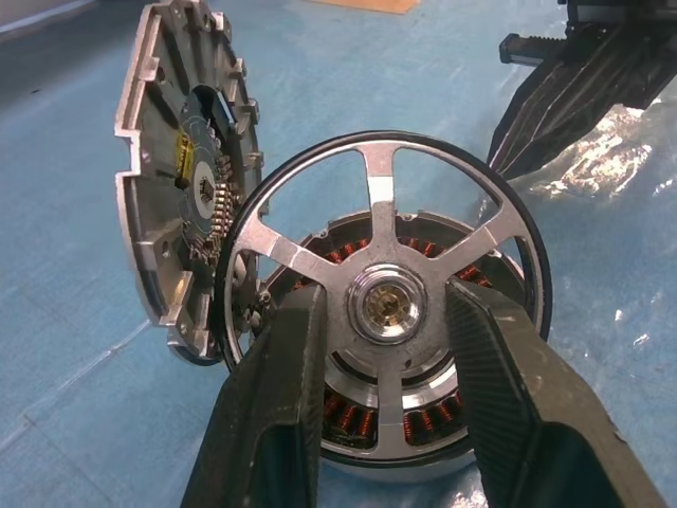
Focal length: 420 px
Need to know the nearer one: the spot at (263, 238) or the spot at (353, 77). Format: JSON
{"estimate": "spot at (263, 238)"}
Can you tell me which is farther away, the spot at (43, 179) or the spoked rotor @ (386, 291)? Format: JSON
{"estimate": "spot at (43, 179)"}
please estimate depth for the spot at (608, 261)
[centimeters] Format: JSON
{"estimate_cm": 17.1}
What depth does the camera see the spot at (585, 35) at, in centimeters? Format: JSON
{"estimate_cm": 16.9}
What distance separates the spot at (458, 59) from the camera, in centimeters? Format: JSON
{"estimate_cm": 29.6}
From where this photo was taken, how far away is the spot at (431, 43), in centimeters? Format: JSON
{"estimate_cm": 31.6}
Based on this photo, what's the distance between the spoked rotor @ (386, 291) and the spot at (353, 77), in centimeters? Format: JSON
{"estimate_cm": 24.2}
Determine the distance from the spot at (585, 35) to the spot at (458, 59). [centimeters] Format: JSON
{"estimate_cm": 13.8}
